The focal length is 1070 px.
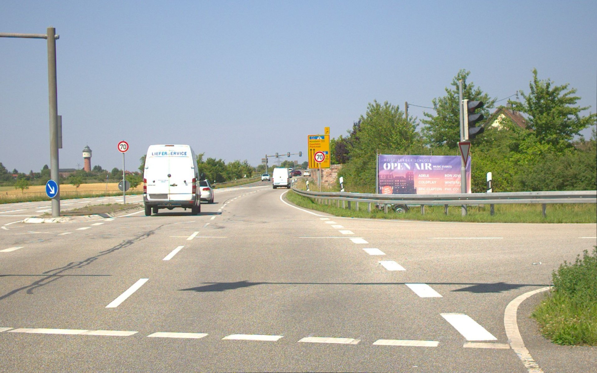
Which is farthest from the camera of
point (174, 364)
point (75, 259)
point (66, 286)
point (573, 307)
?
point (75, 259)

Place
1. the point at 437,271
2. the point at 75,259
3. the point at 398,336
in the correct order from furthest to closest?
the point at 75,259 > the point at 437,271 > the point at 398,336

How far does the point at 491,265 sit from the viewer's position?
16046mm

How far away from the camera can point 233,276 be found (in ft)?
48.6

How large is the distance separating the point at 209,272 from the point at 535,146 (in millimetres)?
33672

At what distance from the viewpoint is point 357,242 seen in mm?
21113

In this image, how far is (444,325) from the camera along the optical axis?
1013 centimetres

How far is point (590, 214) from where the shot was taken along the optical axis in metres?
29.9

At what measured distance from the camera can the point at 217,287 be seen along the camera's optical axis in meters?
13.5

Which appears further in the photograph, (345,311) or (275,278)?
(275,278)

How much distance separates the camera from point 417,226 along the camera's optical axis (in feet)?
88.0

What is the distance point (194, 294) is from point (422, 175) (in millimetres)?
26208

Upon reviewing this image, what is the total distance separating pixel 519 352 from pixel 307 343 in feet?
5.99

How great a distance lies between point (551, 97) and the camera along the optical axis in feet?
157

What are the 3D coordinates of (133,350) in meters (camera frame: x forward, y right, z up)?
(8.87, -1.36, -1.39)

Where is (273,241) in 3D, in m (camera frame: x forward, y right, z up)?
(22.04, -0.47, -1.21)

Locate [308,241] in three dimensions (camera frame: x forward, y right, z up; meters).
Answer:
(21.75, 0.25, -1.20)

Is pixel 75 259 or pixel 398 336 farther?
pixel 75 259

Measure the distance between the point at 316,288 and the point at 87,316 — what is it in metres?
3.39

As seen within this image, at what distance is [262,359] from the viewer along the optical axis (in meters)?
8.43

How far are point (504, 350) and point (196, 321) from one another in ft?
10.4

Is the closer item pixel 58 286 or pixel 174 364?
pixel 174 364

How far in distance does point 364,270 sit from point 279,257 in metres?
2.73
